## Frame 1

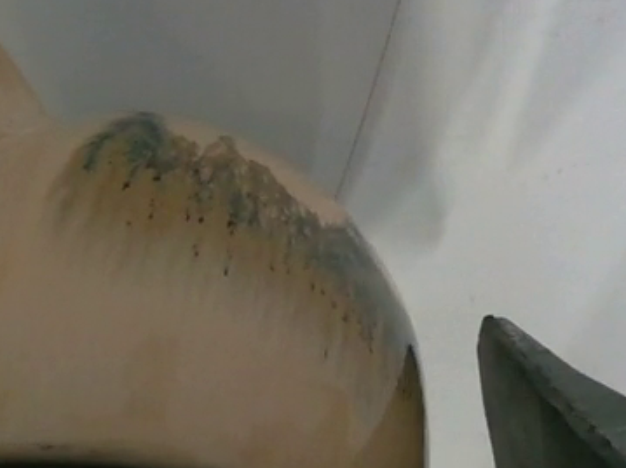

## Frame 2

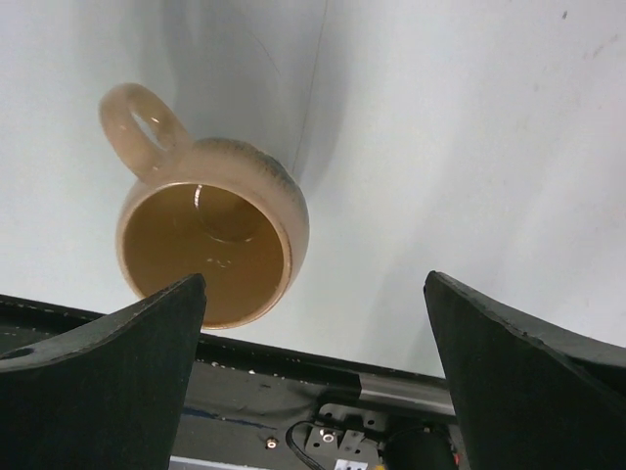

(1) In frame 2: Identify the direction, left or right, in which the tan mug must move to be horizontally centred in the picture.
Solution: Right.
